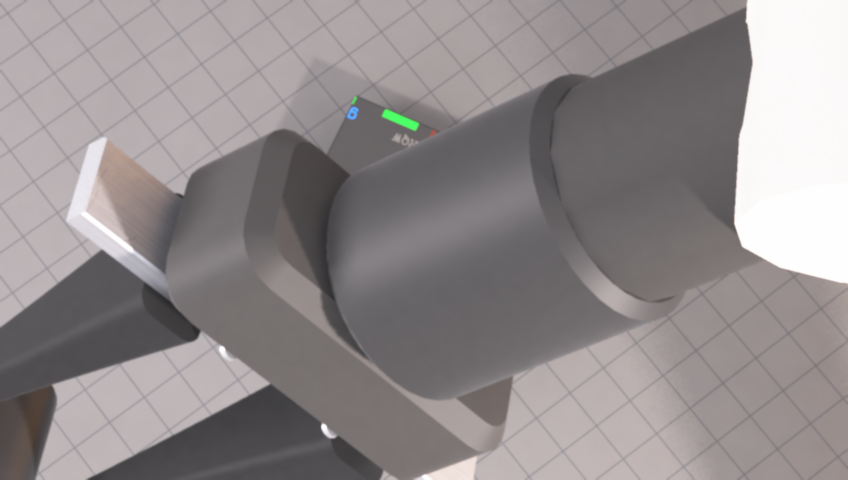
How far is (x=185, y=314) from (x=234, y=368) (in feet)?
1.595

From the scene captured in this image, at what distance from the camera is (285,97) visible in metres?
1.101

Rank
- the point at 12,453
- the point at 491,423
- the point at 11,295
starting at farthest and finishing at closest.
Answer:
the point at 11,295 > the point at 12,453 > the point at 491,423

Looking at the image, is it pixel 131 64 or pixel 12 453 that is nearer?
pixel 12 453

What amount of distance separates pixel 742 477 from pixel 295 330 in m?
0.501

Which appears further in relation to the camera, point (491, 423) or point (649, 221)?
point (491, 423)

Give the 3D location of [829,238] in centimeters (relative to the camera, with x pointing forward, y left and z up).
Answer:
(51.3, -7.8, 0.0)

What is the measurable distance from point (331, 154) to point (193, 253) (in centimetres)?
48.9

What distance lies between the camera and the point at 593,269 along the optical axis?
0.542m

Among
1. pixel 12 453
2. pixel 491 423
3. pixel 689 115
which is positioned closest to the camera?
pixel 689 115

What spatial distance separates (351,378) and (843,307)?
1.693ft

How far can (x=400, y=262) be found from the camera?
0.562 metres

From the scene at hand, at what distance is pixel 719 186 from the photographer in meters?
0.521

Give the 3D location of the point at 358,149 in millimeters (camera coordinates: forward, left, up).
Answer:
(1065, 26, 36)

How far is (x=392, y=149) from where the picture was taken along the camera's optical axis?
3.495 feet

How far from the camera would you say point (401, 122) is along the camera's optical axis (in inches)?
42.08

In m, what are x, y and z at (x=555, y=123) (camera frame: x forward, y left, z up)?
(0.547, -0.027, 0.024)

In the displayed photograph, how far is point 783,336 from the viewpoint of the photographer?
1068 millimetres

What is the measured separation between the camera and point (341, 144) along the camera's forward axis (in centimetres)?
106.6

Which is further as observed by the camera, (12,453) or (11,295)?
(11,295)

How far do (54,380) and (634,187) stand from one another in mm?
167

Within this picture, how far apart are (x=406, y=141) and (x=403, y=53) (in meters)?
0.056

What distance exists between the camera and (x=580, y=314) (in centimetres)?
55.0
